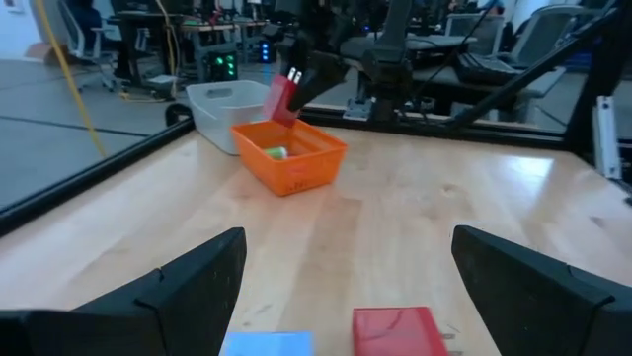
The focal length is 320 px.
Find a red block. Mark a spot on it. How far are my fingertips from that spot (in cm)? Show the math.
Where the fingertips would meet: at (348, 237), depth ≈ 11.0 cm
Red block: at (396, 331), depth ≈ 21.0 cm
Ahead = object depth - fingertip depth = 21.0 - 11.0 = 10.0 cm
Right of the fingertips ≈ 4.1 cm
Down from the fingertips ≈ 8.0 cm
Straight-line distance = sqrt(ahead^2 + right^2 + down^2) = sqrt(10.0^2 + 4.1^2 + 8.0^2) = 13.4 cm
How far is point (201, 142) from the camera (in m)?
0.565
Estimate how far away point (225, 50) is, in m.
4.655
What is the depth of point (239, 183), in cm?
43.9
